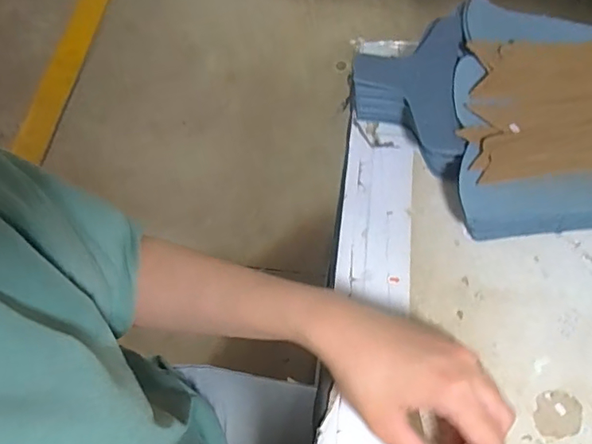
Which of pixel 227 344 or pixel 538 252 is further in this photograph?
pixel 227 344

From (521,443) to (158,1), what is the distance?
6.311 ft

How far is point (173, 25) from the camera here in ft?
5.99

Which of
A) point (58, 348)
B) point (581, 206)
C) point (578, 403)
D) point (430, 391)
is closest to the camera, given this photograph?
point (58, 348)

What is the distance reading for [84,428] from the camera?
0.630ft

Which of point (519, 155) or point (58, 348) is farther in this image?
point (519, 155)

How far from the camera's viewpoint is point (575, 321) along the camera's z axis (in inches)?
14.21

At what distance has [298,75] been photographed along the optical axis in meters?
1.64

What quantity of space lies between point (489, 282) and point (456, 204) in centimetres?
7.2

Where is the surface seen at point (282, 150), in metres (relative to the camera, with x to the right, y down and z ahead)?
(-0.041, -0.199, 1.431)

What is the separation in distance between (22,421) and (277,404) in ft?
1.25

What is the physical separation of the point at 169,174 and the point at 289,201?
0.35 metres

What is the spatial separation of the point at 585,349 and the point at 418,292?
0.12 meters

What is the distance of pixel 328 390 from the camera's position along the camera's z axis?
0.33 metres

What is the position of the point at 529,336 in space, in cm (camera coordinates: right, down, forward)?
(17.1, 8.5, 35.5)

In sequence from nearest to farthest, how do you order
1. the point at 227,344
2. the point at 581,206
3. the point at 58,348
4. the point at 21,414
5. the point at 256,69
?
the point at 21,414
the point at 58,348
the point at 581,206
the point at 227,344
the point at 256,69

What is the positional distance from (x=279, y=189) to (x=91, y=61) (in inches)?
34.09

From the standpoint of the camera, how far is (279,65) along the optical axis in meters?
1.69

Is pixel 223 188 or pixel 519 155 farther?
pixel 223 188

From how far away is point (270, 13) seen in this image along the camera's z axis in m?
1.85

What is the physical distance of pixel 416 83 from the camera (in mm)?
432

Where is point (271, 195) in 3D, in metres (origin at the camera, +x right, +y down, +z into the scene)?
(-0.069, -0.071, 1.398)

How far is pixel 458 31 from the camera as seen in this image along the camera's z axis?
0.45 meters
